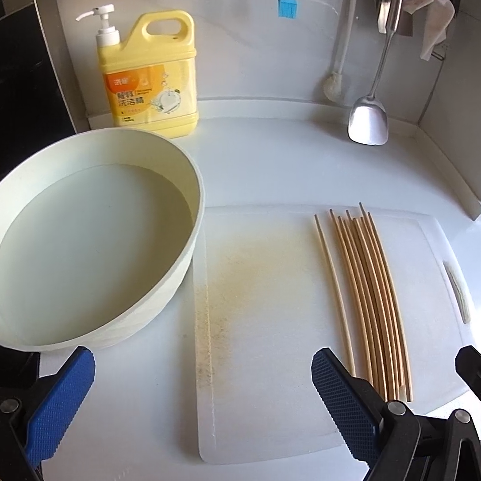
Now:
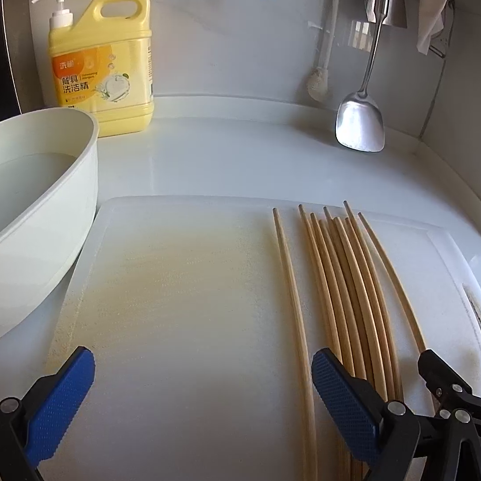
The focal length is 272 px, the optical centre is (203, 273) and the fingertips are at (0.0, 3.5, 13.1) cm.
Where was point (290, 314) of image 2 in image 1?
[336, 308]
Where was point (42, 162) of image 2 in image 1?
[119, 174]
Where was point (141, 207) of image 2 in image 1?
[224, 216]
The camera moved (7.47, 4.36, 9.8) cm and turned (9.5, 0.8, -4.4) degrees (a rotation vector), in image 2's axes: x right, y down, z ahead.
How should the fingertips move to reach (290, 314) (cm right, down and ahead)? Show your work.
Same point in image 1: (336, 308)
Lens distortion: too large to triangulate
Depth: about 15.7 cm
Right of the camera: about 5.2 cm
Down from the camera: about 2.5 cm
Offset = (right, down, depth) - fingertips = (5.2, 2.5, 15.7) - (0.0, 3.5, 13.1) = (5.2, -1.0, 2.6) cm
Between the fingers? no
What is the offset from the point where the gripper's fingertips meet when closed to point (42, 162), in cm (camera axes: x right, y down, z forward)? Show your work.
Same point in image 1: (119, 174)
Lens distortion: too large to triangulate
Depth: about 24.9 cm
Right of the camera: about -18.3 cm
Down from the camera: about -12.6 cm
Offset = (right, down, depth) - fingertips = (-18.3, -12.6, 24.9) - (0.0, 3.5, 13.1) = (-18.3, -16.1, 11.8) cm
Between the fingers? no
